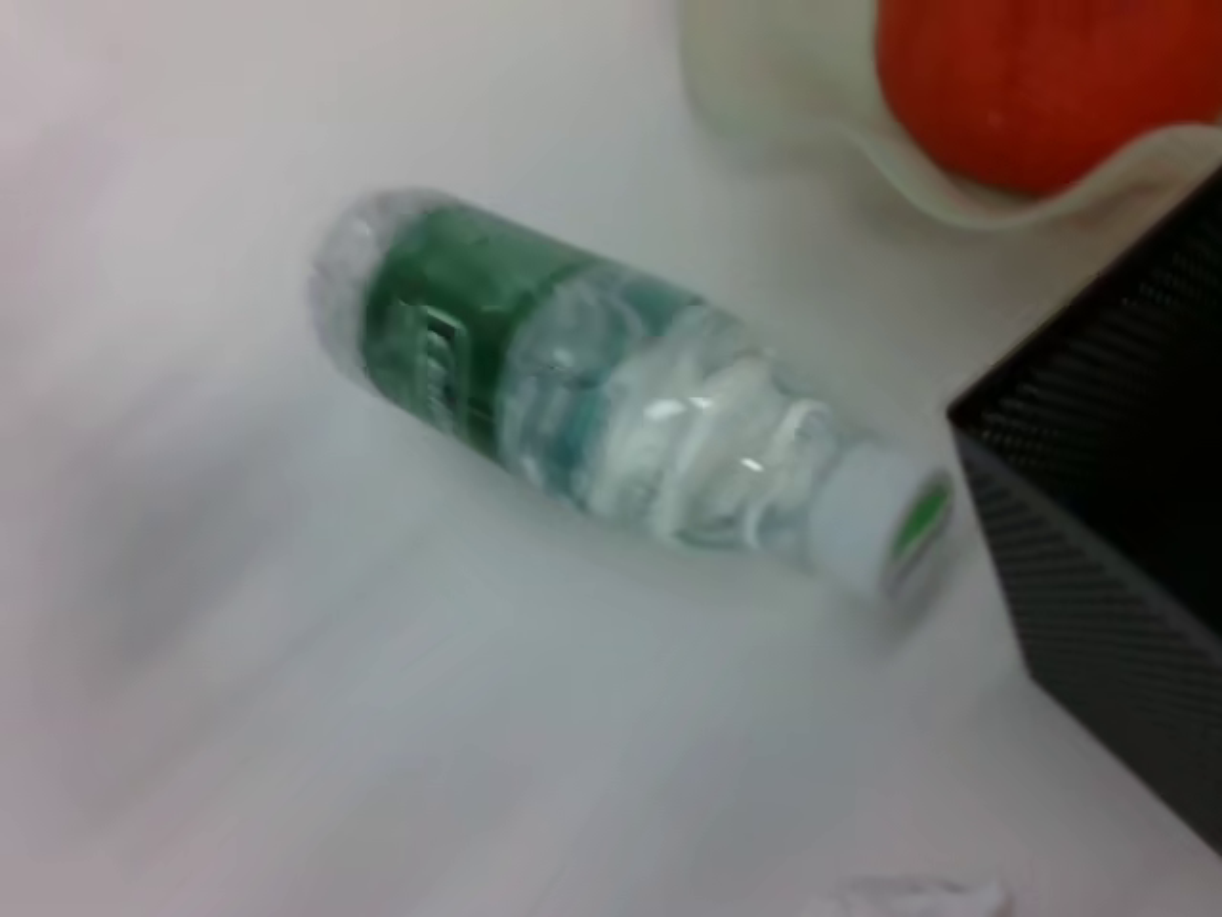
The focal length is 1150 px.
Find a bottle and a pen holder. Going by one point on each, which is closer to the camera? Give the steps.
Bottle: pixel (594, 400), depth: about 25.9 cm
Pen holder: pixel (1127, 575), depth: about 14.9 cm
Comparison: 14.9 < 25.9
Closer: pen holder
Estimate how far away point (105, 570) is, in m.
0.37
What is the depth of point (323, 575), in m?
0.34
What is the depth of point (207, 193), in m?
0.45
